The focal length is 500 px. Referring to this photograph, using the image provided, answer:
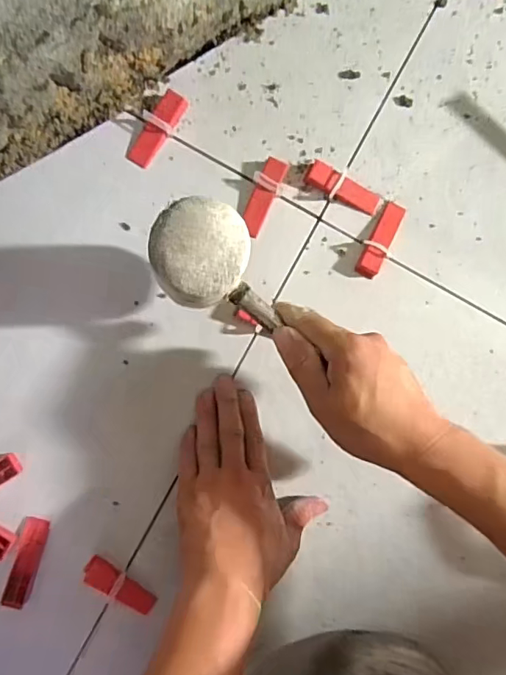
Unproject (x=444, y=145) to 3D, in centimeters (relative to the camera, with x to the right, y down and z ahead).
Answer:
(18.3, -18.3, 47.6)

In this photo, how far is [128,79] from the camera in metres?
0.46

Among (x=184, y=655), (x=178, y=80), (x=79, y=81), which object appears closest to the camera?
(x=184, y=655)

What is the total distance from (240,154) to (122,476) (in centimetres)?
31.8

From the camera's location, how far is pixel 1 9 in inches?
11.57

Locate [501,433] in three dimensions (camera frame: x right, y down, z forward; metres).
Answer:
(0.233, 0.090, 0.466)

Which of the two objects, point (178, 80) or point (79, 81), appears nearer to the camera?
point (79, 81)

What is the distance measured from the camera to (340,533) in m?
0.46

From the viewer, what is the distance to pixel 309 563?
45.5 cm

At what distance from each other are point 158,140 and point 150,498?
1.086ft

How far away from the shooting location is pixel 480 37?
18.95 inches

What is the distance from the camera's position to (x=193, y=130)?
466 millimetres

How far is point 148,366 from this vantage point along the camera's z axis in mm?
461

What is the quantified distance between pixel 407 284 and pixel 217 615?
0.32 m

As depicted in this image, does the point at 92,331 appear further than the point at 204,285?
Yes

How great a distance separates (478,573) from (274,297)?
12.74 inches

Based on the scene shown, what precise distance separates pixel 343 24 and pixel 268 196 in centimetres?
18.2

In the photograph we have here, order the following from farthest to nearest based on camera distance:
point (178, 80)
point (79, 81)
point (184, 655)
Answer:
point (178, 80)
point (79, 81)
point (184, 655)

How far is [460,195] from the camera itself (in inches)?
18.70

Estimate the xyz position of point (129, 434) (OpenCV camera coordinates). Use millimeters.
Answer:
(-113, 90, 457)

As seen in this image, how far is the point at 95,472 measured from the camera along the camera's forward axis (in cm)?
45.4

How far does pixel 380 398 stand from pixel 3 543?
1.162ft

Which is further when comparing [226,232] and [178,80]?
[178,80]
